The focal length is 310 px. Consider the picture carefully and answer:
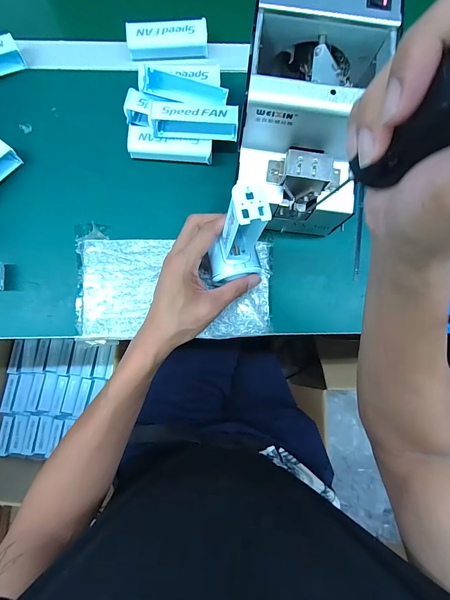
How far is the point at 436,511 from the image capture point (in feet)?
0.764

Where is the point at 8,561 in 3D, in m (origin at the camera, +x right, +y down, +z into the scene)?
(-0.194, 0.233, 0.273)

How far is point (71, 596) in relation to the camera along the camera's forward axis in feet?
0.666

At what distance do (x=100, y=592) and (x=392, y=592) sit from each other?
0.627 feet

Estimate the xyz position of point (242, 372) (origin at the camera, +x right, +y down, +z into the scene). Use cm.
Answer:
(3.0, 12.7, 53.6)

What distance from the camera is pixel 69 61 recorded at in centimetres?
40.2

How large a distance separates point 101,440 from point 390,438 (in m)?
0.284

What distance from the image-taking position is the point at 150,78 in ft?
1.215

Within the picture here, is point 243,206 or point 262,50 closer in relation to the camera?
point 243,206

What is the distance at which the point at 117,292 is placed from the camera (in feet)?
1.210

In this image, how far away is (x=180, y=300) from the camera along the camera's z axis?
1.006 ft

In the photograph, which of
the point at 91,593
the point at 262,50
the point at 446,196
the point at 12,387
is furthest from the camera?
the point at 12,387

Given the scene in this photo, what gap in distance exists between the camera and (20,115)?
1.280 feet

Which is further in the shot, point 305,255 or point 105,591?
point 305,255

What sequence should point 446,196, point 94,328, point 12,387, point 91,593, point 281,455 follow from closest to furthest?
1. point 446,196
2. point 91,593
3. point 94,328
4. point 281,455
5. point 12,387

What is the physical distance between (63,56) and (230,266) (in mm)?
365

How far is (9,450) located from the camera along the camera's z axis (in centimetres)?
83.5

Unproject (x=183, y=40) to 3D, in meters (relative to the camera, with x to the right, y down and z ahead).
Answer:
(-0.054, -0.333, 0.394)

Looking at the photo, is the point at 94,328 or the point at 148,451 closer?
the point at 94,328

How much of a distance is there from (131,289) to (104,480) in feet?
0.694

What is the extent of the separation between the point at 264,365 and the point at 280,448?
140mm

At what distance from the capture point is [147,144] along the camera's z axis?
37.1 cm
